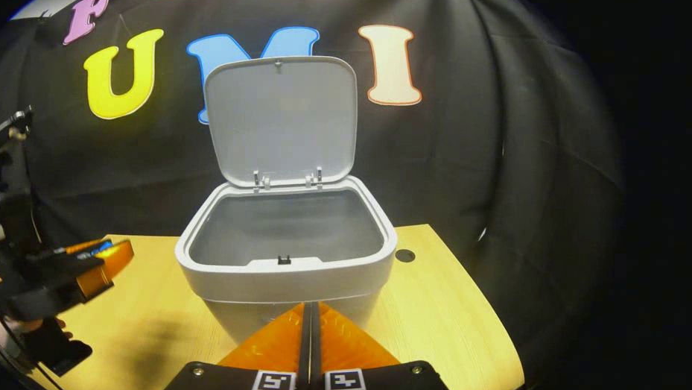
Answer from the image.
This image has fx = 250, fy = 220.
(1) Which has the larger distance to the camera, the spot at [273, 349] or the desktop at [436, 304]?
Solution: The desktop at [436, 304], it's more distant.
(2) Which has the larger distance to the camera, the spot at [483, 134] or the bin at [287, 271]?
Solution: The spot at [483, 134], it's more distant.
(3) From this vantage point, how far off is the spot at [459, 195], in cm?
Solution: That's 75.0 cm.
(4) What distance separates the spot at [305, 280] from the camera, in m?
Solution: It's about 0.165 m away.
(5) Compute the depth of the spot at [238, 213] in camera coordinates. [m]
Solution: Around 0.312 m.
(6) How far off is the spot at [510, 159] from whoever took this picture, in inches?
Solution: Approximately 24.5 in.
